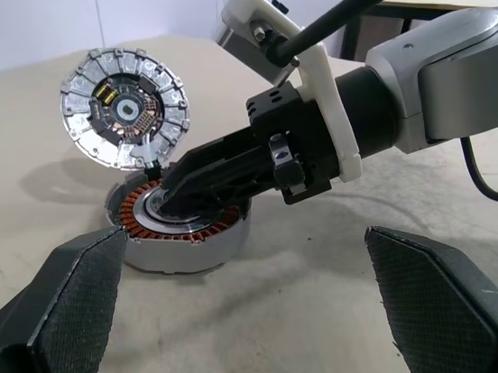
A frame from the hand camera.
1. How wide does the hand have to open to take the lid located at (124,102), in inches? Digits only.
3
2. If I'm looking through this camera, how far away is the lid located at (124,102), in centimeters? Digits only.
25
